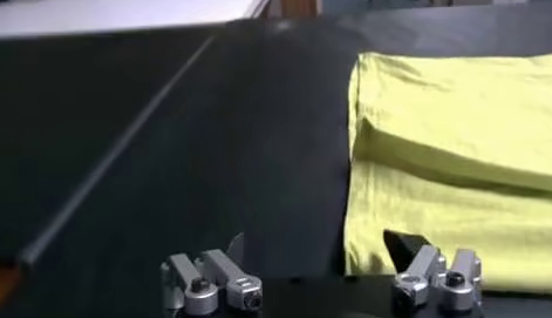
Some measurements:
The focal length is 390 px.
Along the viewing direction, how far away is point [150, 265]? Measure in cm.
26.9 centimetres, roughly.
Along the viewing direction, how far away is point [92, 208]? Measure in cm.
32.7 centimetres, roughly.
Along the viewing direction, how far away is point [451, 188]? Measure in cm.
28.2 centimetres, roughly.
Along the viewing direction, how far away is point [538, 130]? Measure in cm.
32.1 centimetres, roughly.
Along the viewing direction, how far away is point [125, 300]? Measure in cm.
24.8 centimetres, roughly.
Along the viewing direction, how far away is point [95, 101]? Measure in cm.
49.3 centimetres, roughly.
